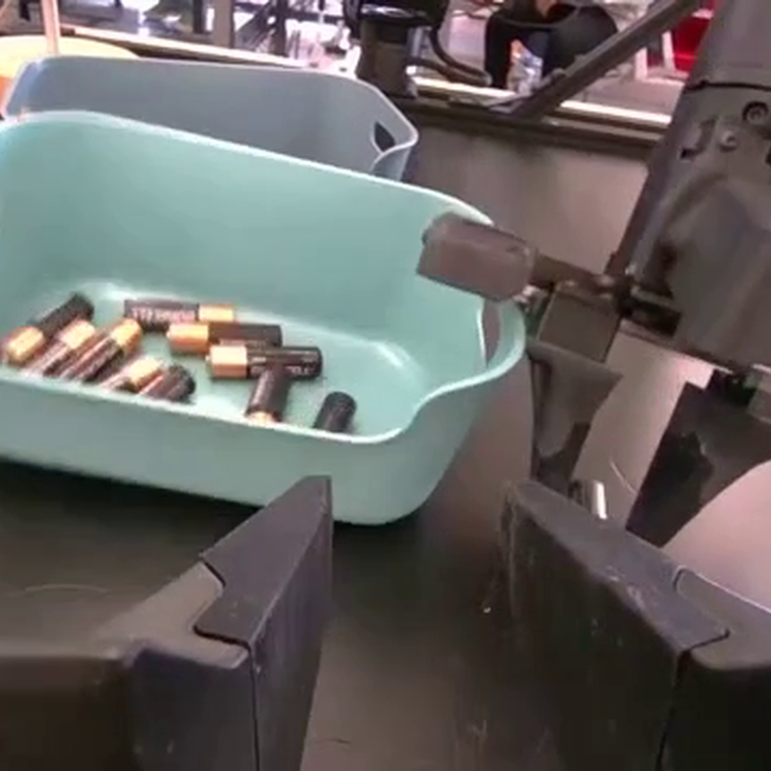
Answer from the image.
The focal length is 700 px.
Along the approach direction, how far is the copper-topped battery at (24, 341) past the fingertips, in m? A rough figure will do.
0.20m from the fingertips.

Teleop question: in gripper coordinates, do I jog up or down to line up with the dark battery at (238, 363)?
Move the gripper down.

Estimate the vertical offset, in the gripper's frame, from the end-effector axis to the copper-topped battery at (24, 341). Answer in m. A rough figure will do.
You'd move 0.03m down.

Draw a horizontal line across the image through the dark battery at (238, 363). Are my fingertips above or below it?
The fingertips appear below the dark battery at (238, 363) in the image.

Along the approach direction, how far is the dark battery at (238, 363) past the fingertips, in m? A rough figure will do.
0.21m from the fingertips.

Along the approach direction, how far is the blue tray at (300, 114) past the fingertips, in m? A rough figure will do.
0.43m from the fingertips.

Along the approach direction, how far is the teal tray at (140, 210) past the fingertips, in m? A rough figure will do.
0.25m from the fingertips.

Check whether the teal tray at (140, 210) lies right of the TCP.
No

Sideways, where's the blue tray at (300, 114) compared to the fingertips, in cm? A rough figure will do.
5cm left.

